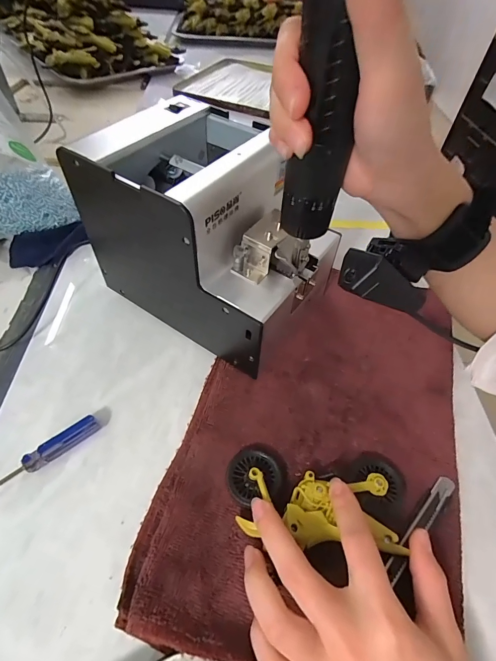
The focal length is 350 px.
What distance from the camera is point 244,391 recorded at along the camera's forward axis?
0.945ft

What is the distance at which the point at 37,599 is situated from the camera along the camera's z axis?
0.700 ft

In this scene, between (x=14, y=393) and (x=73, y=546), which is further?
(x=14, y=393)

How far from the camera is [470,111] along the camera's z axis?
62.04 inches

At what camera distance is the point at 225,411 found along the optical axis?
27.4 centimetres

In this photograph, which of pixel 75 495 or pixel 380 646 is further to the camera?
pixel 75 495

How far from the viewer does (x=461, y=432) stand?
0.288 m

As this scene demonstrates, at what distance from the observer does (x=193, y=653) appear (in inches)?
7.12

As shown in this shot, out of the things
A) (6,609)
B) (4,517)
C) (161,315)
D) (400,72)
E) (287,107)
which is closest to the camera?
(400,72)

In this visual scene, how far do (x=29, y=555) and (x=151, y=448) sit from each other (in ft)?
0.317

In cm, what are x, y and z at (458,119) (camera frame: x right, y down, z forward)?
(97.8, -98.1, 163.8)

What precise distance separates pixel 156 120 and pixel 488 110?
1.851 meters

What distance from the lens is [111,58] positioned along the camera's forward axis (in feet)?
2.193

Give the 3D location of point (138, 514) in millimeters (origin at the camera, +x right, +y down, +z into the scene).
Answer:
(-75, 125, 239)

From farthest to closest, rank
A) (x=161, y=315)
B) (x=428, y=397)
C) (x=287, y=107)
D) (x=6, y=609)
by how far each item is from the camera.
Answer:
(x=161, y=315)
(x=428, y=397)
(x=6, y=609)
(x=287, y=107)

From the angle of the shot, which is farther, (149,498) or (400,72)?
(149,498)

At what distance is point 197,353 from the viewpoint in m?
0.314

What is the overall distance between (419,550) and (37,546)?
0.243 m

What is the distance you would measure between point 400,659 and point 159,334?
26.6cm

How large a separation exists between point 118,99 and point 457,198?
2.265ft

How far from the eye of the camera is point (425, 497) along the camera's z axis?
0.802ft

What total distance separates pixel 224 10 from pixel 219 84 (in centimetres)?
29.3

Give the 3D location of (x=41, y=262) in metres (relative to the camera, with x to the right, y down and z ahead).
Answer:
(-0.219, -0.072, 0.373)
